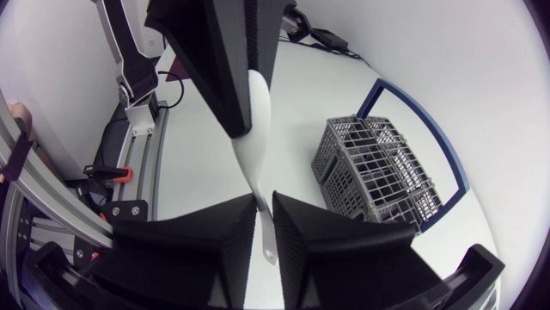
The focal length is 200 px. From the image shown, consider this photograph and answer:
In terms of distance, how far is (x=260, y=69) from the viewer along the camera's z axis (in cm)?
7.1

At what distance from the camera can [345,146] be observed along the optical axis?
263 mm

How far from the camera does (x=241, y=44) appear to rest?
0.206ft

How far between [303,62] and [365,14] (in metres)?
0.502

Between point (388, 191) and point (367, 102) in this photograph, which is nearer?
point (388, 191)

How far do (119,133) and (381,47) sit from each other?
1.961 meters

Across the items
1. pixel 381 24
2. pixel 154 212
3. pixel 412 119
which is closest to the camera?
pixel 154 212

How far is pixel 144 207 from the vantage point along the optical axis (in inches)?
9.79

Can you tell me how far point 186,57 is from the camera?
0.230 ft

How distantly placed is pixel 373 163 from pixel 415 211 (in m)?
0.097

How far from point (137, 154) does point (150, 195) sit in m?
0.098

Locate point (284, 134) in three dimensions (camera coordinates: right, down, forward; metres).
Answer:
(0.038, -0.024, 0.443)

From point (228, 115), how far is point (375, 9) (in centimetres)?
105.0

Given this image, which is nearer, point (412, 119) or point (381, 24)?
point (412, 119)

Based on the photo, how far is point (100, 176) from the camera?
0.825ft

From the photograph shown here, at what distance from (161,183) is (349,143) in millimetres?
339

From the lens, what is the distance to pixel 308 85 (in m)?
0.609

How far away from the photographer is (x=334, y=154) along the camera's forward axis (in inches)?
11.44

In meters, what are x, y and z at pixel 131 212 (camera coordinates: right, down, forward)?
(-0.210, 0.104, 0.237)

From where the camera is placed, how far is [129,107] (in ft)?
1.045

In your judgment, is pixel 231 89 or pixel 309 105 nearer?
pixel 231 89

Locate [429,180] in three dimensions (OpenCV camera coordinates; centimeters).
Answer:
(26.4, 5.7, 23.4)

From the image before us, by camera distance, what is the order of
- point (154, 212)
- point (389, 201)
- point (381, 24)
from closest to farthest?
point (389, 201)
point (154, 212)
point (381, 24)
